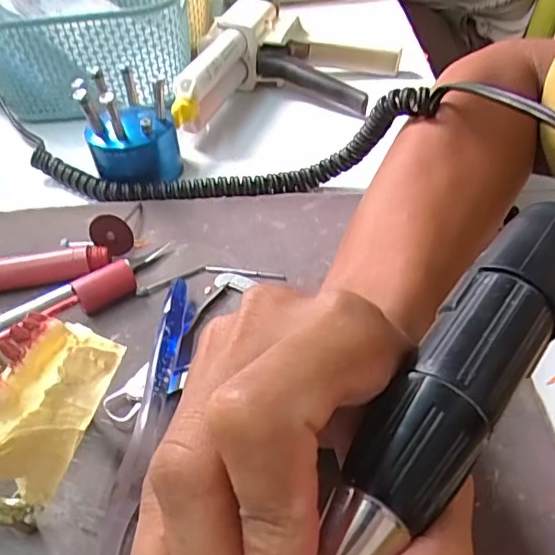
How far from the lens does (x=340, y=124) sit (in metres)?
0.45

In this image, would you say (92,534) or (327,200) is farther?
(327,200)

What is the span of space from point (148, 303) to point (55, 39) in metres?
0.24

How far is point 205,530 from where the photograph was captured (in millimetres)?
115

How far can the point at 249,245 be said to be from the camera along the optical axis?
32.1 cm

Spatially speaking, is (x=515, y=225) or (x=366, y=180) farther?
(x=366, y=180)

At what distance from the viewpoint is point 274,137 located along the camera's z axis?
500mm

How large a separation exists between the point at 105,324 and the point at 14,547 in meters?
0.11

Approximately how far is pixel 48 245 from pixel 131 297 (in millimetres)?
76

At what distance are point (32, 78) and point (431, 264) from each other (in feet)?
1.15

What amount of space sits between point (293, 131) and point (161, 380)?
30.8 cm

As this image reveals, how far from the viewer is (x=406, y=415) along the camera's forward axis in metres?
0.13

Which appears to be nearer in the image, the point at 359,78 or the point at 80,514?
the point at 80,514

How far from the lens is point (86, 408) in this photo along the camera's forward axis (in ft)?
0.54

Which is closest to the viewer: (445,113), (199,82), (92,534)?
(92,534)

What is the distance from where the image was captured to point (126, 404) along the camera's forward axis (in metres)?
0.24

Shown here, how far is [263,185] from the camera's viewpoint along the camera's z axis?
35.4 cm

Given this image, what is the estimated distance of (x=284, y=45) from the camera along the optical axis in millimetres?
461

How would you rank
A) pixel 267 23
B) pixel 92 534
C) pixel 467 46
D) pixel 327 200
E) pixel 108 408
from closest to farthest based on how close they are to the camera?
pixel 92 534
pixel 108 408
pixel 327 200
pixel 267 23
pixel 467 46

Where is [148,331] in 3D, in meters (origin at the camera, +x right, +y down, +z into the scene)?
(-0.063, 0.027, 0.274)

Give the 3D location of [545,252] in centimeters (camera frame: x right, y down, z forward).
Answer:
(7.4, -0.7, 15.5)

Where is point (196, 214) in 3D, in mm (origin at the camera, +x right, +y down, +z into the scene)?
(-50, -39, 347)

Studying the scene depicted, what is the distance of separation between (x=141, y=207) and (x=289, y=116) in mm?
179
